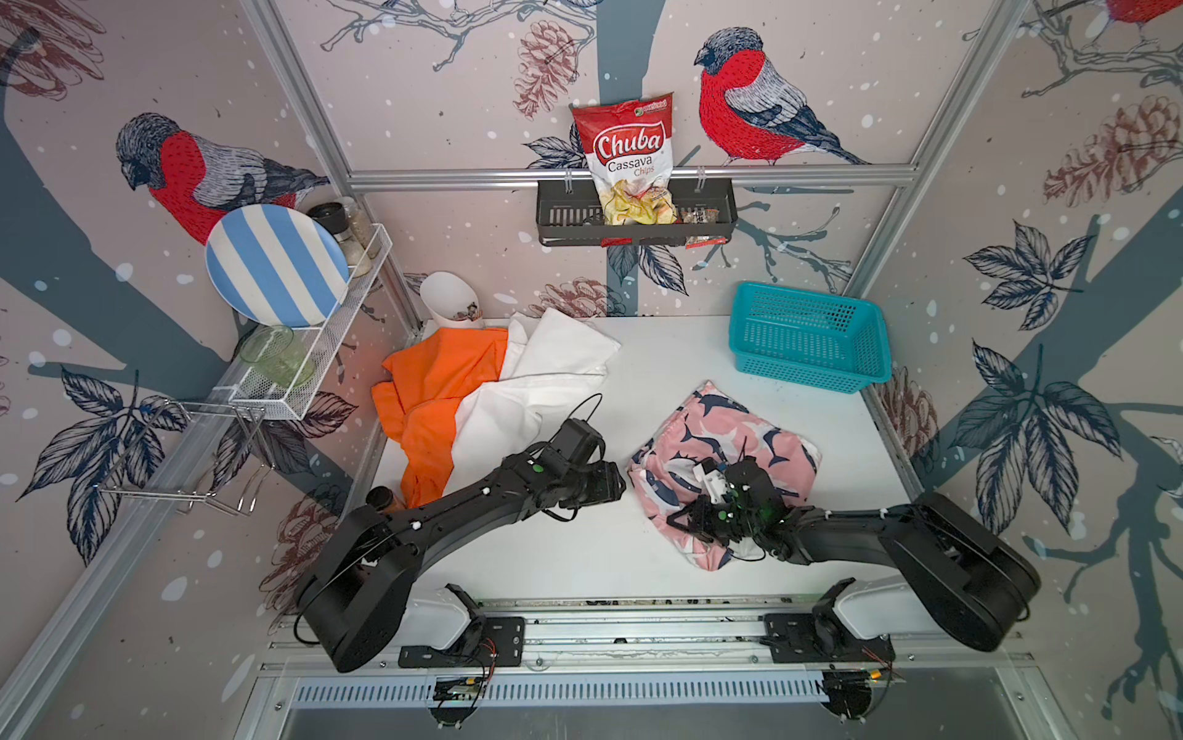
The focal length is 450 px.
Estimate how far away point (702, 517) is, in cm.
77.6
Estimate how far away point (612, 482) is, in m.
0.766
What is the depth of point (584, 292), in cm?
123.0
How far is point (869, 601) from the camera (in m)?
0.578
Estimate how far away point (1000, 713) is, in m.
0.704
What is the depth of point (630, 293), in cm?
124.0
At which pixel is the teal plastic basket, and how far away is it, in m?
(829, 340), 1.179 m
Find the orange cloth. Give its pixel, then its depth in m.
(425, 385), 1.075 m
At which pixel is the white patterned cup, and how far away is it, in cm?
(451, 303), 112.3 cm
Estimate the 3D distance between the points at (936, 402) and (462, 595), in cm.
98.9
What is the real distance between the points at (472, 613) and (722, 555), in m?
0.435
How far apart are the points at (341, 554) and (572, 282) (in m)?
0.879
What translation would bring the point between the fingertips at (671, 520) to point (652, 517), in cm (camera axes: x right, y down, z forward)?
-3.7, -0.6, 0.3
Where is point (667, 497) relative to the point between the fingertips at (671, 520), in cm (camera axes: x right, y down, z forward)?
-1.1, -5.4, -2.9
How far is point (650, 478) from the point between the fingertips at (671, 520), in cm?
10.3
